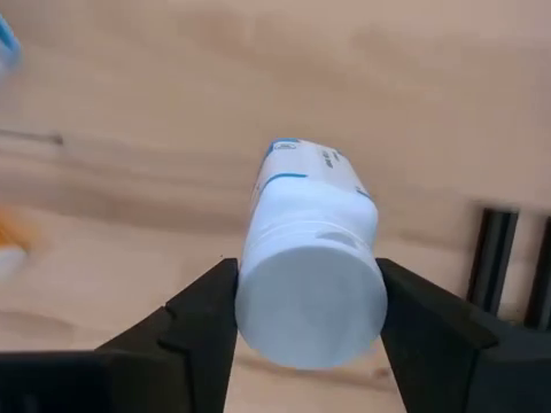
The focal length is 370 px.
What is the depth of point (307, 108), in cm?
19.8
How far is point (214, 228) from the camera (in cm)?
36.0
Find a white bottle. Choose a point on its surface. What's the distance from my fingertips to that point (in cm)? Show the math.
Where the fingertips would meet: pixel (311, 272), depth ≈ 10.9 cm
White bottle: pixel (312, 294), depth ≈ 8.9 cm
Ahead = object depth − fingertip depth = 8.9 − 10.9 = -2.0 cm
Right of the fingertips ≈ -0.1 cm
Down from the fingertips ≈ 0.2 cm
Straight-line distance = √(ahead² + right² + down²) = √((-2.0)² + (-0.1)² + 0.2²) = 2.0 cm
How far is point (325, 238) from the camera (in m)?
0.089
